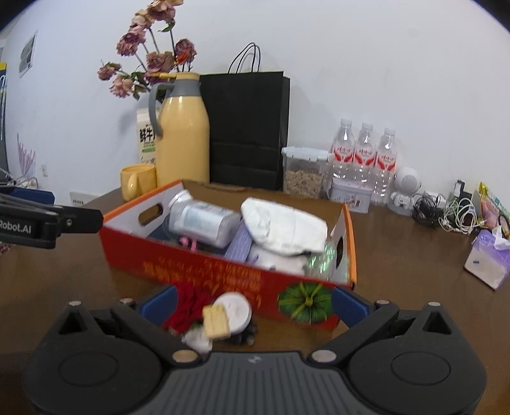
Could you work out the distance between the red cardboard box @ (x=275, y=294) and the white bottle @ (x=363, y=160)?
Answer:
It comes to 50.5 cm.
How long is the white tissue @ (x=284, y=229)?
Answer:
Roughly 10.4 cm.
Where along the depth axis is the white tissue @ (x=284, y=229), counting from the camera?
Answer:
About 27.9 cm from the camera.
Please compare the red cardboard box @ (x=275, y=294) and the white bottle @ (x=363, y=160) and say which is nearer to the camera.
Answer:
Going with the red cardboard box.
